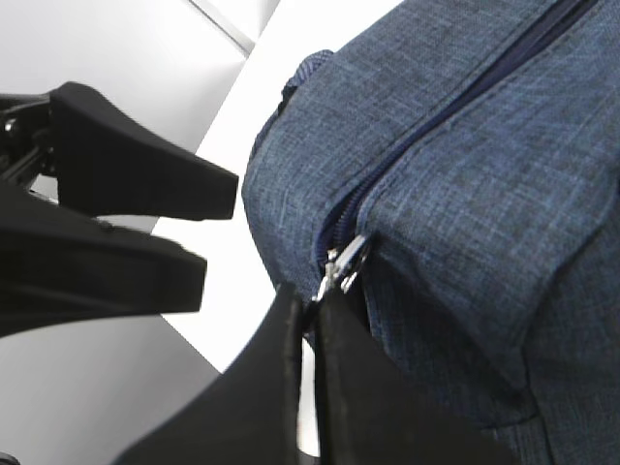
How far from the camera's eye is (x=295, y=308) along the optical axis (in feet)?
0.33

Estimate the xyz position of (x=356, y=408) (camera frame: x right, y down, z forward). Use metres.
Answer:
(0.006, 0.027, 0.068)

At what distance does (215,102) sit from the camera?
2.465 feet

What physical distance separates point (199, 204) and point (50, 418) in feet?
2.49

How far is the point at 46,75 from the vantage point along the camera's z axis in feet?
2.01

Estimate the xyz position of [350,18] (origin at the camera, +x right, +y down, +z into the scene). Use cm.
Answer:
(4.7, -24.3, 59.2)

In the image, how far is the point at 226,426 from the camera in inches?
2.48

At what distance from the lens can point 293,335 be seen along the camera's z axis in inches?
3.56

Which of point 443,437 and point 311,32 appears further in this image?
point 311,32

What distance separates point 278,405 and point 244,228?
495 mm

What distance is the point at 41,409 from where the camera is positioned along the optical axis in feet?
2.50

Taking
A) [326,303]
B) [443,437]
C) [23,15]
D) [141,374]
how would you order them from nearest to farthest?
[443,437] < [326,303] < [23,15] < [141,374]

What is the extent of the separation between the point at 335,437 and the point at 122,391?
90.2cm

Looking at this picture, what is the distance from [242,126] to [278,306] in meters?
0.58

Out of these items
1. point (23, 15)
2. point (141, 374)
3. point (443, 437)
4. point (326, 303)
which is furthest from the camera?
point (141, 374)

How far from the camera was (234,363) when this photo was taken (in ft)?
0.27

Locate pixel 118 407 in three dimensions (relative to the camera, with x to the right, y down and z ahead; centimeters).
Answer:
(-34.2, 34.0, 84.8)

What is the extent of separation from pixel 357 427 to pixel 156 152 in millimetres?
153

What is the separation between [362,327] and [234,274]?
45.4 cm

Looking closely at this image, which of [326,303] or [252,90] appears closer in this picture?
[326,303]

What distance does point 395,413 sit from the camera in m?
0.07

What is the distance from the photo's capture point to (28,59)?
59.2 cm
